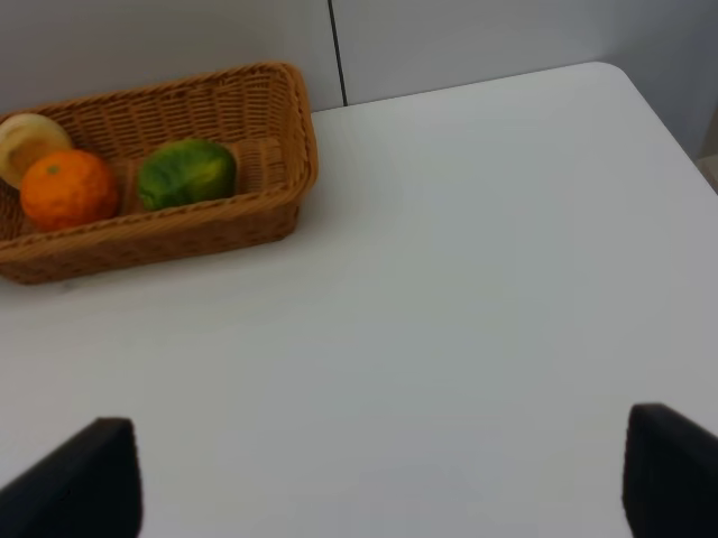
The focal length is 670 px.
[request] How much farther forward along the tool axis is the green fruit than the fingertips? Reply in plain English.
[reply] 41.9 centimetres or so.
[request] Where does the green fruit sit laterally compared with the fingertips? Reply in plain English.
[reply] Roughly 13.7 centimetres to the left.
